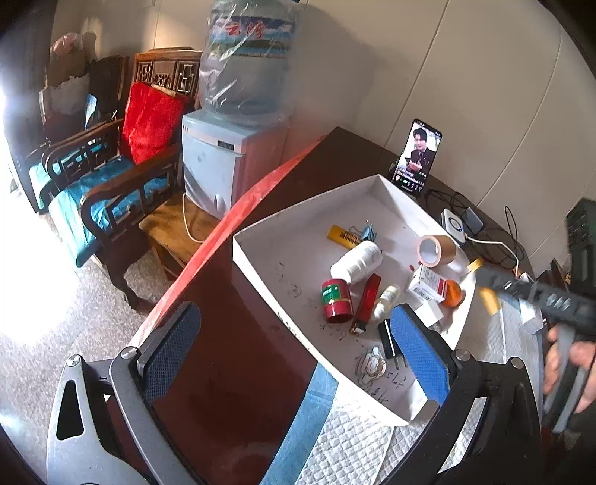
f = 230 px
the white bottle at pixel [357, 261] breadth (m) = 0.038
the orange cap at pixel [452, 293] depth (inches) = 10.3
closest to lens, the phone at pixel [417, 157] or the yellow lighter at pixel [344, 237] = yellow lighter
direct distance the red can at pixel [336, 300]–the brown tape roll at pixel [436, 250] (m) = 0.194
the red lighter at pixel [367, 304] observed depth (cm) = 23.6
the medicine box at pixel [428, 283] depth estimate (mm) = 255
